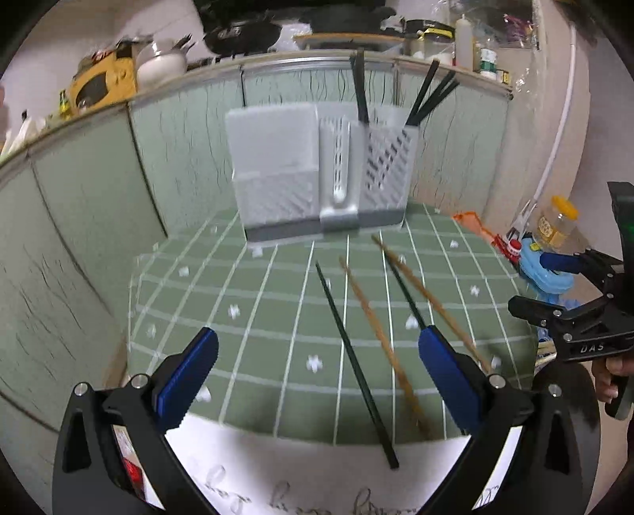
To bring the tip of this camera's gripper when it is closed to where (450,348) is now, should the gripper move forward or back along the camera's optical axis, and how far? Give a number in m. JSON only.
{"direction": "back", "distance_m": 0.046}

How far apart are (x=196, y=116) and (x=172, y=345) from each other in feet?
2.357

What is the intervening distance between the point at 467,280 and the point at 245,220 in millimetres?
303

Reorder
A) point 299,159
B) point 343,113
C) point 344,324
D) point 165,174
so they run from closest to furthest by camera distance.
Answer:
point 344,324 → point 299,159 → point 343,113 → point 165,174

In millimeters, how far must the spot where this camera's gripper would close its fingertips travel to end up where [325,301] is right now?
135

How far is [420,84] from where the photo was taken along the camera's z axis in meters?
0.526

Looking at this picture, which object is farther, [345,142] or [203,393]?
[345,142]

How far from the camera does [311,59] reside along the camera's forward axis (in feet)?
1.667

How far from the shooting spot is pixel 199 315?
250 mm

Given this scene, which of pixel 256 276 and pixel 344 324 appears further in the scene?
pixel 256 276

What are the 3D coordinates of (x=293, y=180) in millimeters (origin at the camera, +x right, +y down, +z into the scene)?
(-28, -99, 279)

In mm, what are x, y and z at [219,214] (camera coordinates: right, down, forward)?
(-179, -90, 416)

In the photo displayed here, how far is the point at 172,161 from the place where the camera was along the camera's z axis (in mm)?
704

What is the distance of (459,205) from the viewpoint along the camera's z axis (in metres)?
0.799

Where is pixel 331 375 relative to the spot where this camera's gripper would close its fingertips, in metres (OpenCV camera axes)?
(0.013, 0.065, 0.071)

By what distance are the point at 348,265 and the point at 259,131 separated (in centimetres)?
19.9

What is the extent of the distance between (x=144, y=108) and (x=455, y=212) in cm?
121.2

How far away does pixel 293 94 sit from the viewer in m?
0.586

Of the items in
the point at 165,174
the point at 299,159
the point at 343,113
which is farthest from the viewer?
the point at 165,174

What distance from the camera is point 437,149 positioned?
26.11 inches

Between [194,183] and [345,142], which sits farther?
[194,183]

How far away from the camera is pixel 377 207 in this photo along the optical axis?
331 millimetres

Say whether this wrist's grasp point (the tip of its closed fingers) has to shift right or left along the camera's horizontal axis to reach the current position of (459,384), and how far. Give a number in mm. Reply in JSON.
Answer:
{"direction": "right", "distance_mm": 51}

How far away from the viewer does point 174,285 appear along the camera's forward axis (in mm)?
283

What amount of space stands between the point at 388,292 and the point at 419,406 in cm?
13.6

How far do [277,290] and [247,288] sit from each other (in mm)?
37

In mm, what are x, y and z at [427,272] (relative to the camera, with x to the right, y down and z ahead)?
(144, 11, 294)
